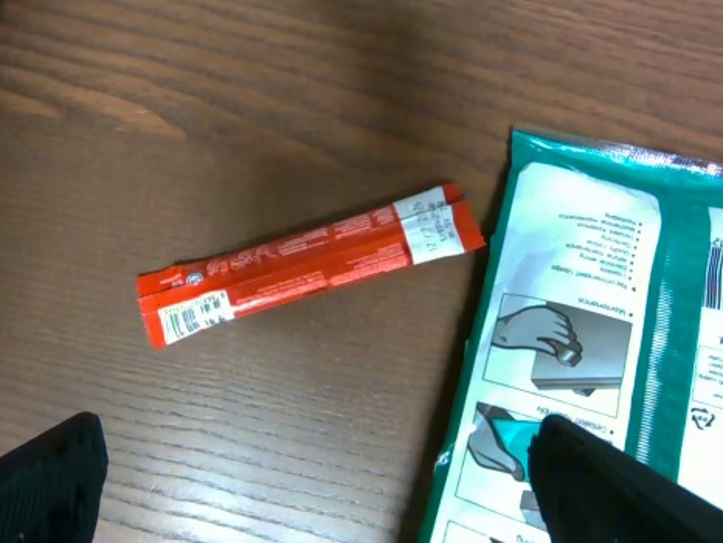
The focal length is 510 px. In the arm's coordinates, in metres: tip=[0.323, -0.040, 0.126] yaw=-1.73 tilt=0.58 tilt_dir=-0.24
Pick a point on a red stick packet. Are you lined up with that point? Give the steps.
Red stick packet: pixel (214, 289)
Where the gripper would land: (295, 374)
Offset right in the image ~ -0.037 m
Offset up in the image ~ 0.038 m
Image right, in the arm's axes = (cos(yaw), sin(yaw)) = (cos(-1.73), sin(-1.73)) = (-0.159, -0.987)
Image up, in the arm's axes = (-sin(yaw), cos(yaw)) = (0.987, -0.159)
Move = offset right * image right + offset up * image up = -0.037 * (-0.159, -0.987) + 0.038 * (0.987, -0.159) = (0.043, 0.030) m
New position = tip + move = (0.323, -0.040) + (0.043, 0.030) = (0.366, -0.010) m
Length of the move = sqrt(0.043**2 + 0.030**2) = 0.052 m
Lined up (within 0.02 m)? 0.052 >= 0.02, so no
